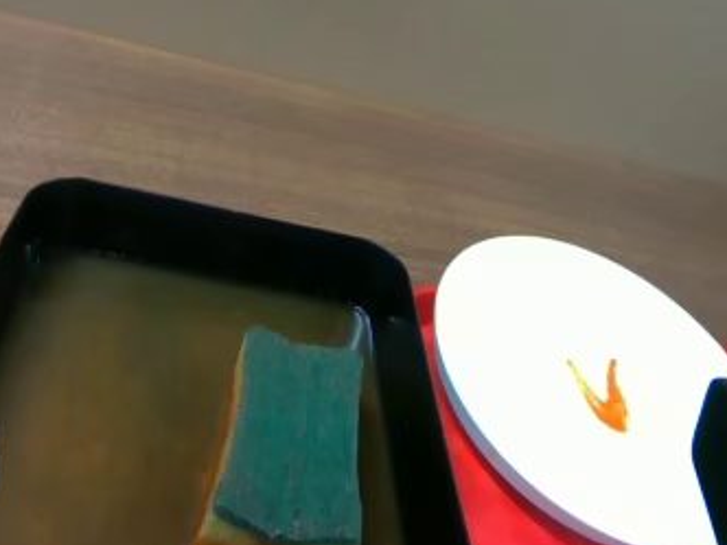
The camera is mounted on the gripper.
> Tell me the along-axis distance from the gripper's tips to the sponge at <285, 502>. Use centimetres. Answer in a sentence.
Along the gripper's pointing direction, the sponge at <285, 502> lies ahead of the fingertips by 9.6 centimetres.
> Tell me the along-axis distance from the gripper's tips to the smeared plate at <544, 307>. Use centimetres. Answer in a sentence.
Along the gripper's pointing direction, the smeared plate at <544, 307> lies ahead of the fingertips by 25.9 centimetres.
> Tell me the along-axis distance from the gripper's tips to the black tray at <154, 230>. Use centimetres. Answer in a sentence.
Along the gripper's pointing direction, the black tray at <154, 230> lies ahead of the fingertips by 22.8 centimetres.
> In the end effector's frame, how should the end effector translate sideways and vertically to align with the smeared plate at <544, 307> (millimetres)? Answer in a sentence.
To line the gripper up with the smeared plate at <544, 307> in its own frame, it should move 113 millimetres to the right and 178 millimetres down.
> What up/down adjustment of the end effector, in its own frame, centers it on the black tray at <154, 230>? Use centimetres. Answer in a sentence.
The gripper's vertical error to the black tray at <154, 230>, expressed in its own frame, is 10.9 centimetres down.
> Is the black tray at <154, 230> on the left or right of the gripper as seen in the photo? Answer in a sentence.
With respect to the fingers, the black tray at <154, 230> is located on the left.
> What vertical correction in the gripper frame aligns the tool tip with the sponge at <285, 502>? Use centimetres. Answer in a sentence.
In the gripper's own frame, the vertical correction needed to align with the sponge at <285, 502> is 13.7 centimetres down.
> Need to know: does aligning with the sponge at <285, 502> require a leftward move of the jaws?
Yes.
